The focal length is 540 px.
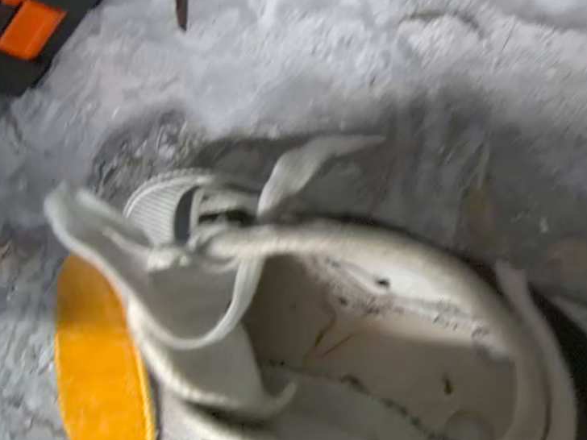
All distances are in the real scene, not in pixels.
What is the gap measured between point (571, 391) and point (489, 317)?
0.085 feet

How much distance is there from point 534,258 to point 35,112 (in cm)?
34.7

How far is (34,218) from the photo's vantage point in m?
0.402

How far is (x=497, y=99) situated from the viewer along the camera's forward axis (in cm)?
21.1

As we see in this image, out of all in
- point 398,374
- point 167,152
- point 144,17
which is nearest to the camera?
point 398,374

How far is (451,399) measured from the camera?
0.605 feet

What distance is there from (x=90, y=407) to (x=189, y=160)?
0.142 meters

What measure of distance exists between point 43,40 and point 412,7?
9.50 inches

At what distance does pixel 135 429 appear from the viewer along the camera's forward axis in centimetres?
30.7

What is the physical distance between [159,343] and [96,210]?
46mm

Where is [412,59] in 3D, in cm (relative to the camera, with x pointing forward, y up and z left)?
(23.8, 6.3, -5.3)

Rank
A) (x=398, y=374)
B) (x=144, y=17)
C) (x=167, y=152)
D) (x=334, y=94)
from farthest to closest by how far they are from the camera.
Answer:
(x=144, y=17) → (x=167, y=152) → (x=334, y=94) → (x=398, y=374)

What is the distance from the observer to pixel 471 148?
0.215 m

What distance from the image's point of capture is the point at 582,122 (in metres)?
0.188

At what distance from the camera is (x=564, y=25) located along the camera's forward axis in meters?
0.199

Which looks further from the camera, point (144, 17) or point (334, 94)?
point (144, 17)

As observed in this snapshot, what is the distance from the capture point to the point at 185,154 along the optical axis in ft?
1.050

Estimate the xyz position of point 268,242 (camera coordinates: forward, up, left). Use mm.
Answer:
(157, -7, 5)

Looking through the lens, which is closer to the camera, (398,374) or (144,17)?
(398,374)

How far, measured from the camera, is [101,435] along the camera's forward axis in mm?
320

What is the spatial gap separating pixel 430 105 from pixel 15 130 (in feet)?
1.017

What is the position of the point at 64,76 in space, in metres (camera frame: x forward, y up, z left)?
(0.399, 0.080, 0.137)
